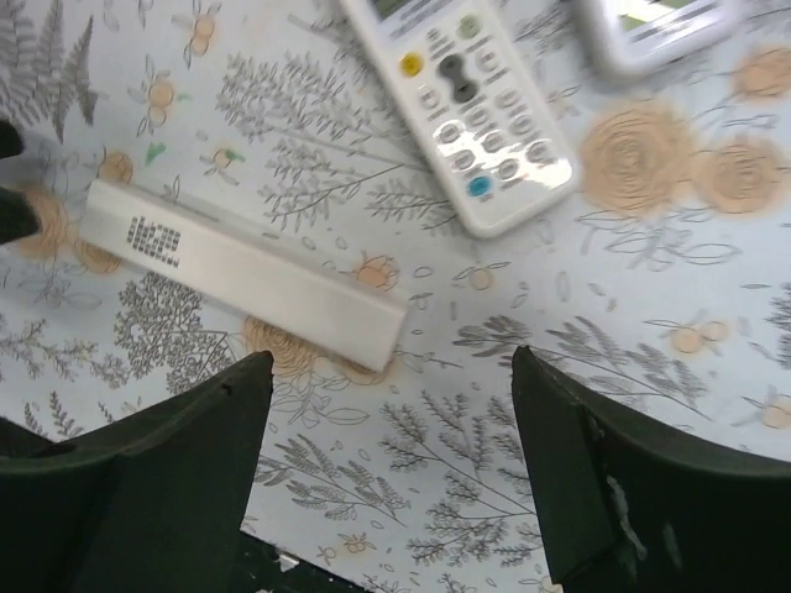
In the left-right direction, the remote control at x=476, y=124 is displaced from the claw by 3.1 centimeters to the right.
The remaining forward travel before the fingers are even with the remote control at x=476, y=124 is 8.7 centimeters.
